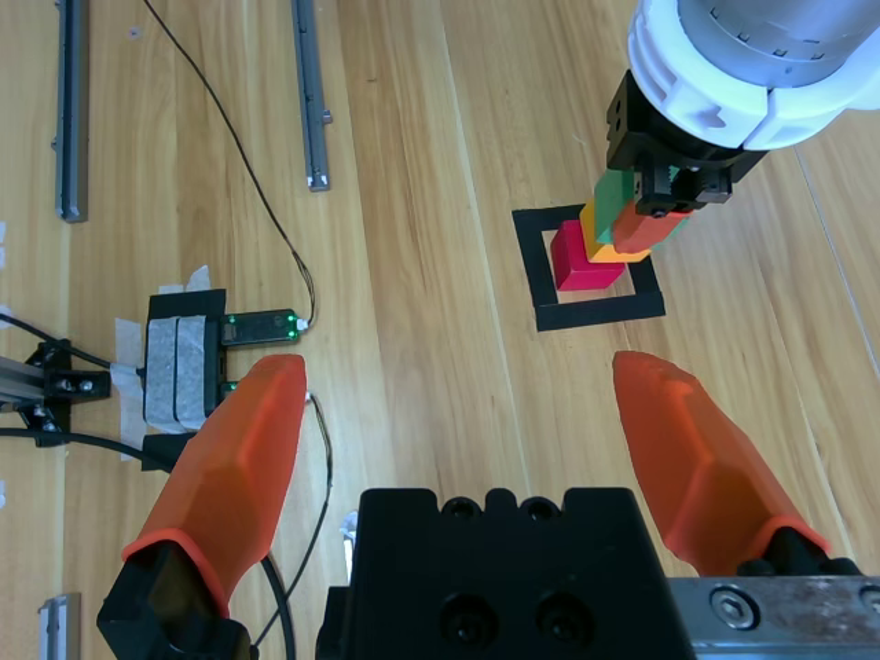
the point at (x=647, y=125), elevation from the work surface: 18.7 cm
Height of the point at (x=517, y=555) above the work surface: 31.1 cm
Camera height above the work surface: 38.8 cm
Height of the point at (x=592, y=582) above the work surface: 31.4 cm
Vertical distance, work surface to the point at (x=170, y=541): 30.0 cm
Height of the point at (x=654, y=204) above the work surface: 17.1 cm
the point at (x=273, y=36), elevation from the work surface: 0.0 cm
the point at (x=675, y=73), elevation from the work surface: 23.4 cm
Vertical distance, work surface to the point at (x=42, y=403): 2.0 cm
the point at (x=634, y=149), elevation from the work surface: 17.5 cm
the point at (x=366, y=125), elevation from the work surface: 0.0 cm
